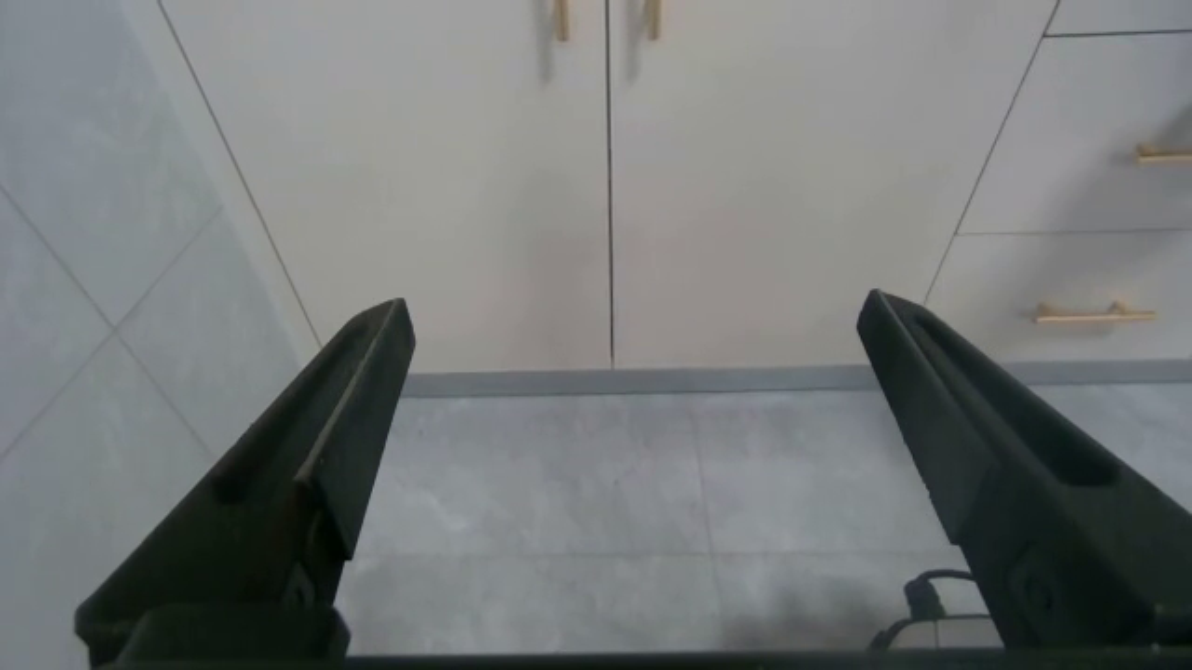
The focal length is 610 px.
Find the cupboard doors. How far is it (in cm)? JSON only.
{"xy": [447, 187], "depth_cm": 67.8}
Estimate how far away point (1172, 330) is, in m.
0.85
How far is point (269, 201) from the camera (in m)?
0.69
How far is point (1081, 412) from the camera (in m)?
0.95
